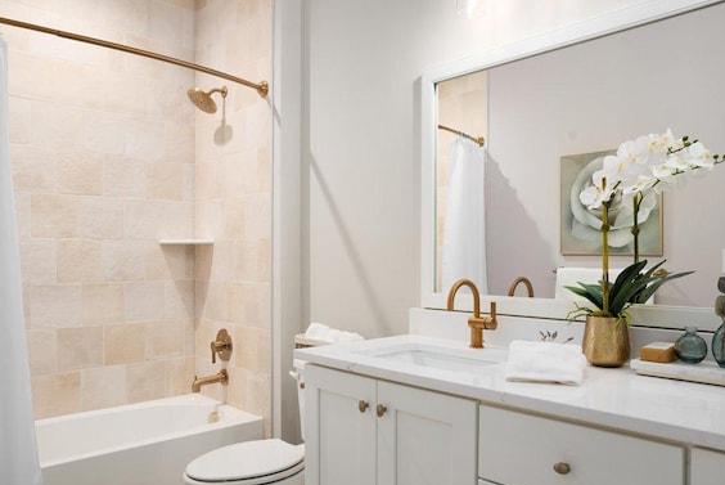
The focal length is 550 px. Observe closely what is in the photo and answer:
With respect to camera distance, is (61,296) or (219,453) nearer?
(219,453)

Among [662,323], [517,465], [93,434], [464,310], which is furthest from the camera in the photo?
[93,434]

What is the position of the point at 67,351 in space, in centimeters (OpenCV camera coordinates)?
(-144, 53, 274)

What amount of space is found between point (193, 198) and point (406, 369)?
2178 millimetres

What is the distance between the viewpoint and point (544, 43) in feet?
5.59

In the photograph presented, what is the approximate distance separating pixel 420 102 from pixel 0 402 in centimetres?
183

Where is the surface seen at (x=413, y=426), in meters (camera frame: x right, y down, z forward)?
(0.13, 0.46, 1.38)

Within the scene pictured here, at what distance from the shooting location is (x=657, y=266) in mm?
1462

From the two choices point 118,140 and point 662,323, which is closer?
point 662,323

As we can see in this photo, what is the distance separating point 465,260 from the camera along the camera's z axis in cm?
193

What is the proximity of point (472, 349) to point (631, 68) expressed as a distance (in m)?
0.94

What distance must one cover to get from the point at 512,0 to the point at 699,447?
57.0 inches

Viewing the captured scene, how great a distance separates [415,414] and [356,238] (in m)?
1.10

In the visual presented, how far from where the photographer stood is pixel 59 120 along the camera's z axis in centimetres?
274

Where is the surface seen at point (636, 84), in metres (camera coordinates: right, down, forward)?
(0.76, -0.44, 1.52)

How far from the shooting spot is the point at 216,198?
9.90ft

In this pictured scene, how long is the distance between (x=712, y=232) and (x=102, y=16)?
2.92 metres

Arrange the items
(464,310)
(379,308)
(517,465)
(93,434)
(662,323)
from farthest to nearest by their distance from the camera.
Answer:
(93,434) > (379,308) > (464,310) > (662,323) > (517,465)

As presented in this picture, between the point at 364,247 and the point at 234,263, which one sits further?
the point at 234,263

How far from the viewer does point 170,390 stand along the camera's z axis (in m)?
3.09

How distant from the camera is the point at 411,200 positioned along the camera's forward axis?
2123 mm

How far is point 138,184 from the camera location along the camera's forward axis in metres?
3.00

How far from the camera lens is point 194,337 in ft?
10.5
